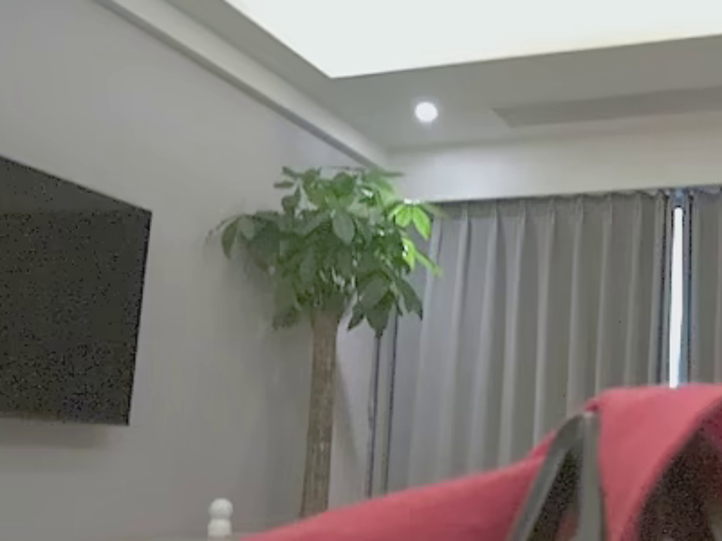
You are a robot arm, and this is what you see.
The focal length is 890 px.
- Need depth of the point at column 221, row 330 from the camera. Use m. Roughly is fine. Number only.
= 3.57
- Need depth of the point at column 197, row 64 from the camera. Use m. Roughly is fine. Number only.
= 3.59
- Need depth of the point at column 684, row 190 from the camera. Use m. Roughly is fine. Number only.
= 3.76
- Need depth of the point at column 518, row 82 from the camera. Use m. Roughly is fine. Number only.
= 3.69
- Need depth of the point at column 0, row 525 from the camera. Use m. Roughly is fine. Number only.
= 2.78
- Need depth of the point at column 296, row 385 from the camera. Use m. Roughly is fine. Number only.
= 3.89
